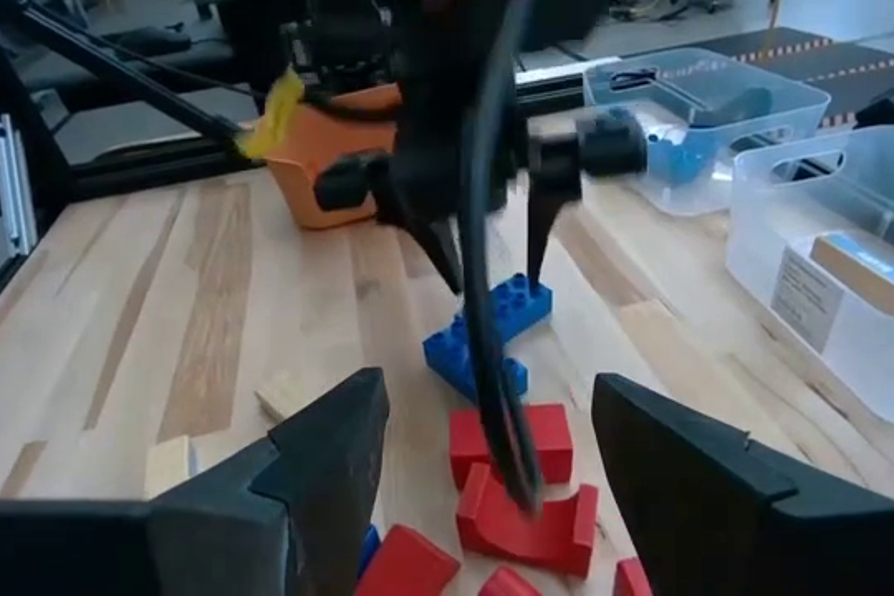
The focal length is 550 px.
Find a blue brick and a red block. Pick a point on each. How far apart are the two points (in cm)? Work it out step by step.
Blue brick: pixel (446, 353), depth ≈ 33.8 cm
Red block: pixel (548, 540), depth ≈ 24.8 cm
Offset in the image plane ≈ 9.1 cm
Depth offset = 33.8 − 24.8 = 9.0 cm
Total distance = √(offset in the image plane² + depth offset²) = √(9.1² + 9.0²) = 12.8 cm
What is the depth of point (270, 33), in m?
0.872
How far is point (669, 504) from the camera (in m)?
0.079
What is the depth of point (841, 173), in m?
0.393
